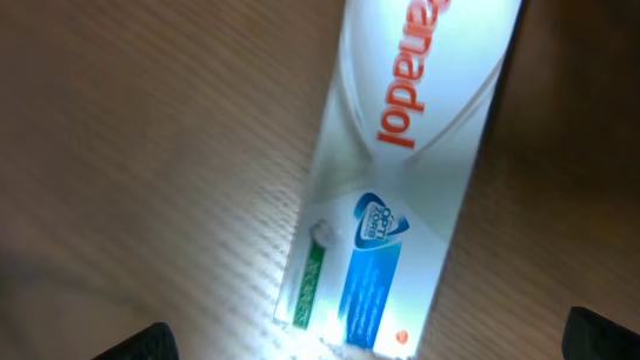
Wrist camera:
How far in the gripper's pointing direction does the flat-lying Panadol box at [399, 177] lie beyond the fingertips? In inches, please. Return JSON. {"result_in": 1.4}
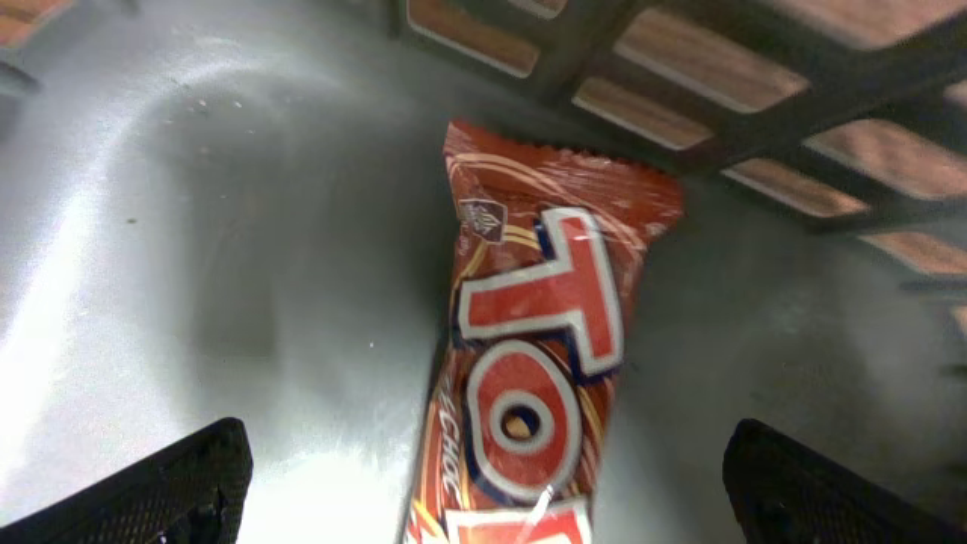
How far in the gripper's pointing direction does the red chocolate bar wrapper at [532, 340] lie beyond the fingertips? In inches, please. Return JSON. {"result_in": 0.5}
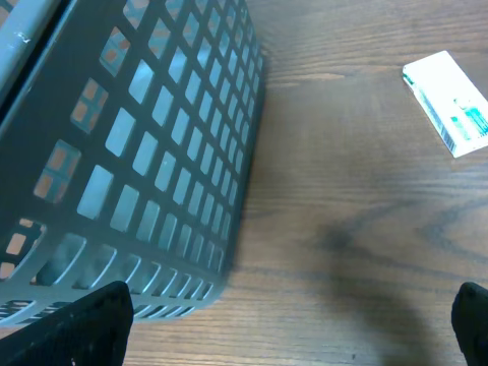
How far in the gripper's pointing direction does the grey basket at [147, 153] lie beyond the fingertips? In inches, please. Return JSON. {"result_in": 4.4}
